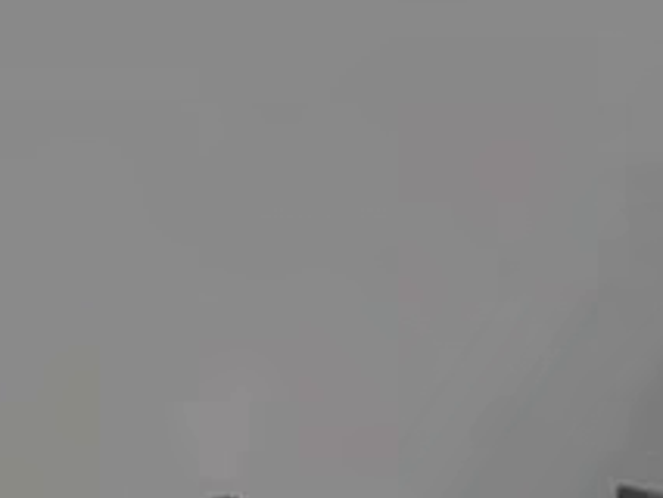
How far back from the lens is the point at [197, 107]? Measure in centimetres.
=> Approximately 57.3 centimetres.
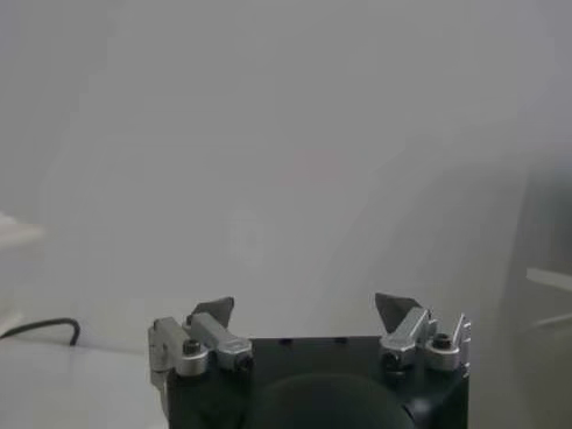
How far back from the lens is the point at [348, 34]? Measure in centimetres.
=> Approximately 56.6 centimetres.
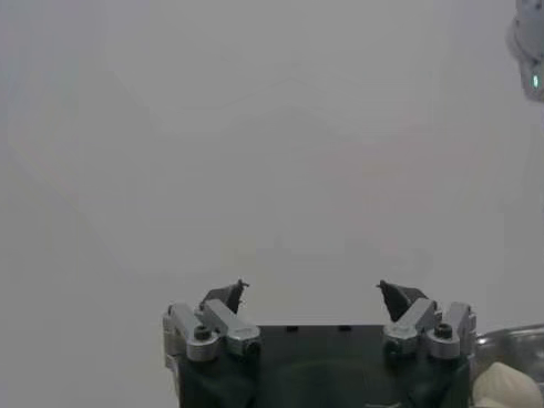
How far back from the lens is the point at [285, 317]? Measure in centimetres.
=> Approximately 59.9 centimetres.
